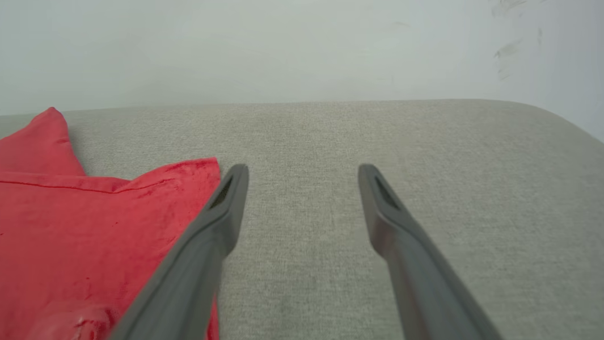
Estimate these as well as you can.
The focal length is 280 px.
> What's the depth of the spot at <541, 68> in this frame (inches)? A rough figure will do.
20
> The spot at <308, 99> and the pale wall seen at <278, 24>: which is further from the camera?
spot at <308, 99>
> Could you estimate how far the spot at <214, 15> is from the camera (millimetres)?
468
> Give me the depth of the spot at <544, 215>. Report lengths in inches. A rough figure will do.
8
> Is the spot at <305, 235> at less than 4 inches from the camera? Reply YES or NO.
NO
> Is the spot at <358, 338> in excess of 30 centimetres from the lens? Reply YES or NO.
NO
